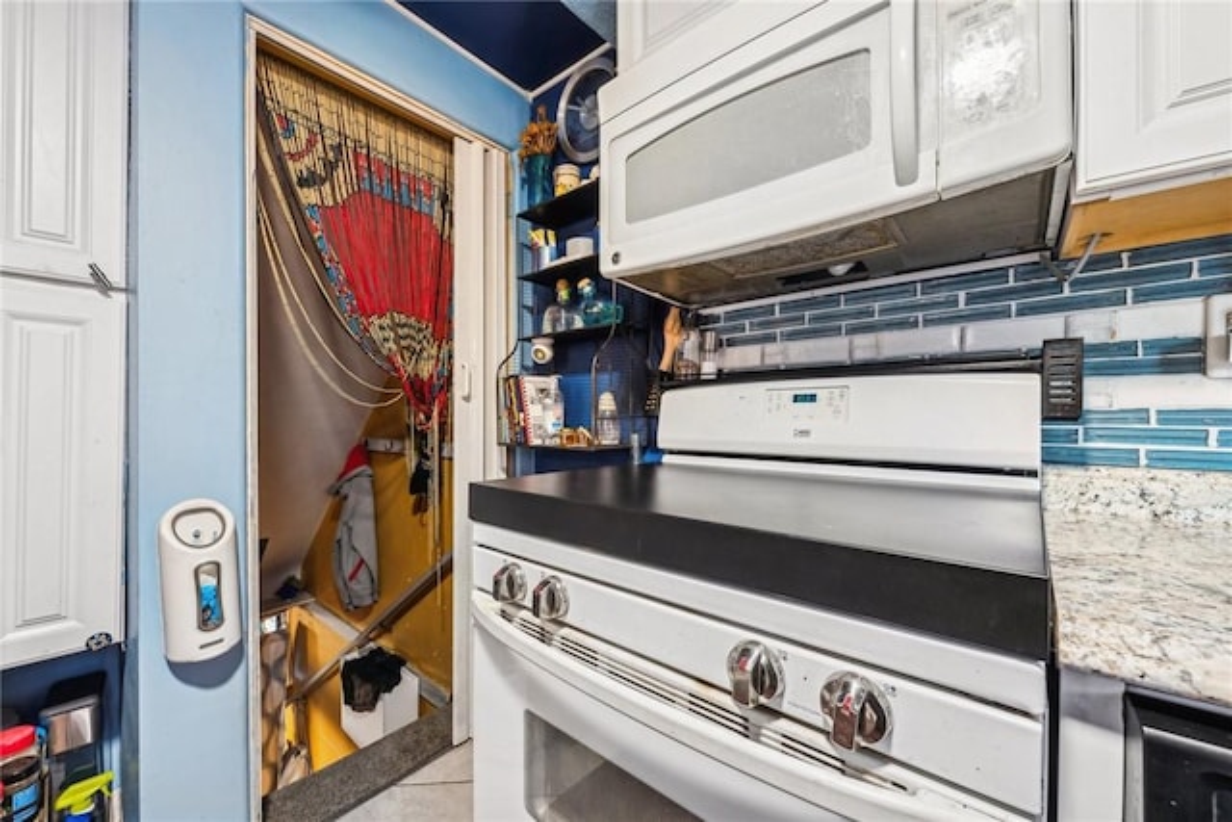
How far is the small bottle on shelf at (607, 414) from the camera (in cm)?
146.8
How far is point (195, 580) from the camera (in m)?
1.07
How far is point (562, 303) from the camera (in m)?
1.69
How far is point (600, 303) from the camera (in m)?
1.57
